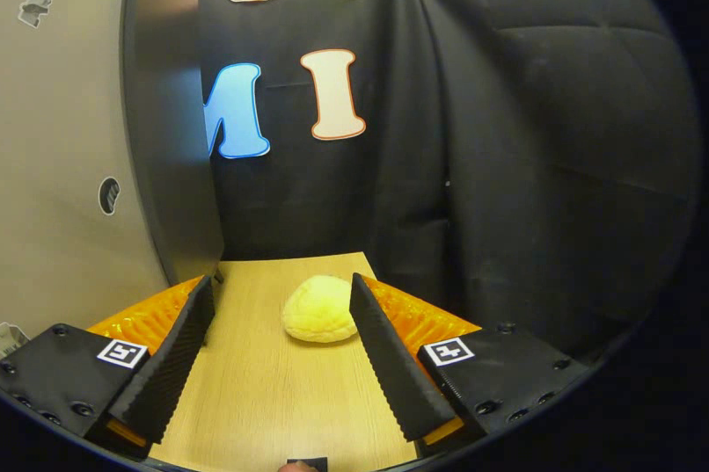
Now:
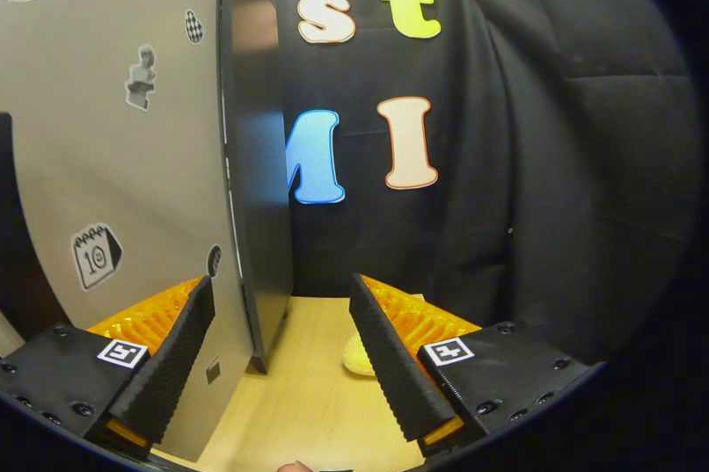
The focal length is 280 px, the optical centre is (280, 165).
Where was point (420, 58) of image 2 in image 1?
[346, 14]
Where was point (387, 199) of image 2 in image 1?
[315, 151]
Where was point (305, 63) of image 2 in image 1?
[228, 21]
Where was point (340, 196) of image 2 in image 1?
[265, 149]
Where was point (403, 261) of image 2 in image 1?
[339, 218]
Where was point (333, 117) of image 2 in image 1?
[255, 69]
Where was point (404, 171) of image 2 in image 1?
[330, 122]
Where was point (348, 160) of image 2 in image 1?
[272, 112]
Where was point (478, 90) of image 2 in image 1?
[405, 44]
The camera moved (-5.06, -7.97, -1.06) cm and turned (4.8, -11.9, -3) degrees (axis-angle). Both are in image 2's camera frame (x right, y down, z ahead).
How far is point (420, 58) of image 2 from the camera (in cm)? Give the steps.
Match in image 1: (346, 14)
Lens distortion: too large to triangulate
Depth by eye ≈ 74.2 cm
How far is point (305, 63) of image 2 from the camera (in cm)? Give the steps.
Match in image 1: (228, 21)
Lens distortion: too large to triangulate
Depth by eye ≈ 79.9 cm
